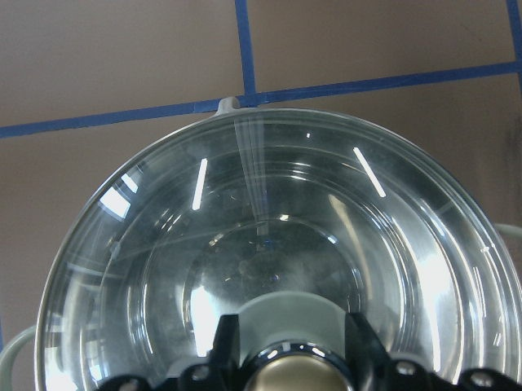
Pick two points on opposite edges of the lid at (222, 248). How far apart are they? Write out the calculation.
True span ~ 21.7 cm
Edge pixels: (59, 252), (501, 242)
Span in the image = sqrt((501 - 59)**2 + (252 - 242)**2) = 442 px
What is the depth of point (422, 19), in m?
0.331
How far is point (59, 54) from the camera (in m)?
0.328
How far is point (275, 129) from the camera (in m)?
0.210
